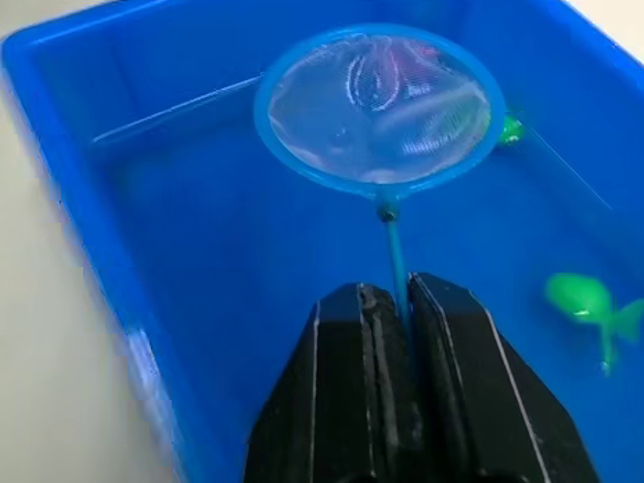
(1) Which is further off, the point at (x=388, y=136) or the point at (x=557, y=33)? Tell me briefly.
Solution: The point at (x=557, y=33) is more distant.
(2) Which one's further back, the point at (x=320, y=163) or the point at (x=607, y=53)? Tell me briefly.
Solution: The point at (x=607, y=53) lies farther out.
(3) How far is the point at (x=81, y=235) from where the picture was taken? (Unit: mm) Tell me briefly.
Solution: Somewhere near 160 mm.
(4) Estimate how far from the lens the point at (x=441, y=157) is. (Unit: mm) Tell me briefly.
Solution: Approximately 152 mm.
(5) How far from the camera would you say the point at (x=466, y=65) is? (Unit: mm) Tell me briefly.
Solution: Approximately 166 mm.
